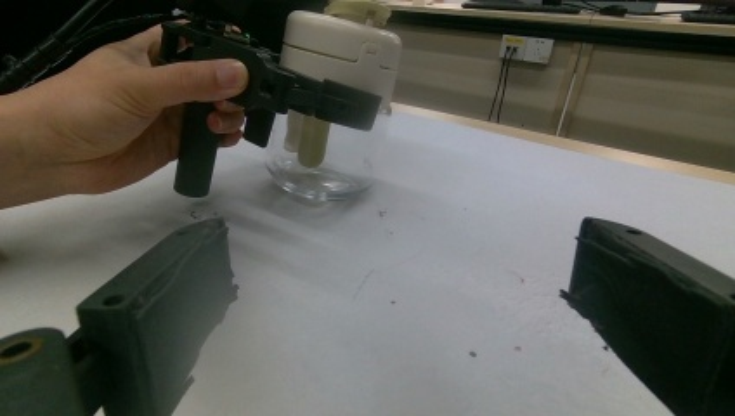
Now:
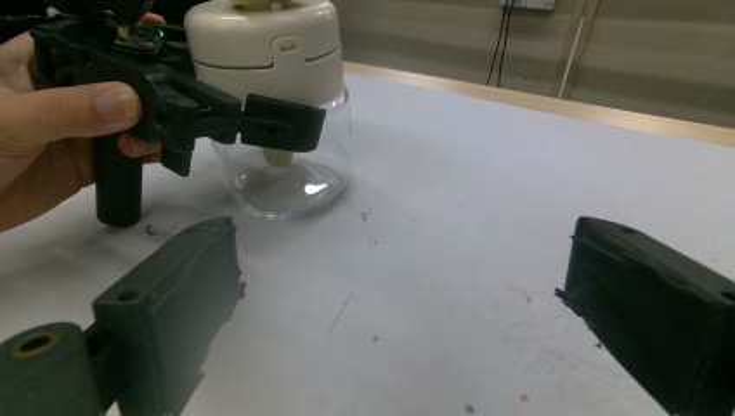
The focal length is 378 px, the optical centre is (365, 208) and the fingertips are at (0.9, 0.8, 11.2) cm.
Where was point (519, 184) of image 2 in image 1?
[516, 196]
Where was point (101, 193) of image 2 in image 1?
[181, 168]
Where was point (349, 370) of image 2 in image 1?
[371, 323]
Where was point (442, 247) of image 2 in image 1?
[449, 239]
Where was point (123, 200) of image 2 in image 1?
[200, 172]
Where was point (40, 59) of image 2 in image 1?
[164, 47]
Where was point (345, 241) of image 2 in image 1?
[365, 231]
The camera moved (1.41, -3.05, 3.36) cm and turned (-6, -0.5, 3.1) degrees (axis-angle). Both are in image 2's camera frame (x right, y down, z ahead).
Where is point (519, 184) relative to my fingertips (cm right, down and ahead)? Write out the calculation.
In image 1: (516, 196)
Lens distortion: small
Without the rotation = (516, 196) rotated by (6, 0.5, -3.1) degrees = (519, 148)
Parallax in y = 148 - 184 = -36 px
Pixels from centre = 148 - 208 = -60 px
Depth = (focal length × move down - pixels from centre × move ahead) / parallax = (378 × (-3.05) - (-60) × 3.36) / (-36) = (-1152.9 - (-201.6)) / (-36) = -951.3 / (-36) = 26.4 cm
Right of the camera = (x - centre x) × depth / focal length = (519 - 365) × 26.4 / 378 = 10.8 cm
Down from the camera = (y - centre y) × depth / focal length = (184 - 208) × 26.4 / 378 = -1.7 cm
Offset = (right, down, depth) - fingertips = (10.8, -1.7, 26.4) - (0.9, 0.8, 11.2) = (9.9, -2.5, 15.2) cm
Between the fingers? no
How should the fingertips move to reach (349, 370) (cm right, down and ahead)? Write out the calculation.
In image 1: (371, 323)
Lens distortion: small
Without the rotation = (371, 323) rotated by (6, 0.5, -3.1) degrees = (379, 280)
Parallax in y = 280 - 370 = -90 px
Pixels from centre = 280 - 208 = 72 px
Depth = (focal length × move down - pixels from centre × move ahead) / parallax = (378 × (-3.05) - 72 × 3.36) / (-90) = (-1152.9 - 241.92) / (-90) = -1394.82 / (-90) = 15.5 cm
Right of the camera = (x - centre x) × depth / focal length = (349 - 365) × 15.5 / 378 = -0.7 cm
Down from the camera = (y - centre y) × depth / focal length = (370 - 208) × 15.5 / 378 = 6.6 cm
Offset = (right, down, depth) - fingertips = (-0.7, 6.6, 15.5) - (0.9, 0.8, 11.2) = (-1.6, 5.8, 4.3) cm
Between the fingers? no
